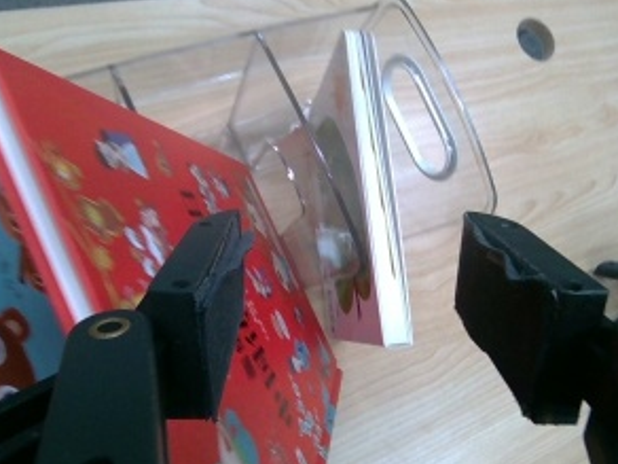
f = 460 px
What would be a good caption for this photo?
A robot gripper reaches toward children's books in a clear plastic rack on a wooden table.
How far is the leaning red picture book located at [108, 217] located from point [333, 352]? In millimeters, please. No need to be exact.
approx. 261mm
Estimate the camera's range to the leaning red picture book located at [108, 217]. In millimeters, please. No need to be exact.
approx. 129mm
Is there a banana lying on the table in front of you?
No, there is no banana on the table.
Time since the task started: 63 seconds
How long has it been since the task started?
It has been 63 seconds since the task started.
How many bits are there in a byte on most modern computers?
Eight bits
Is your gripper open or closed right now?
It is open.
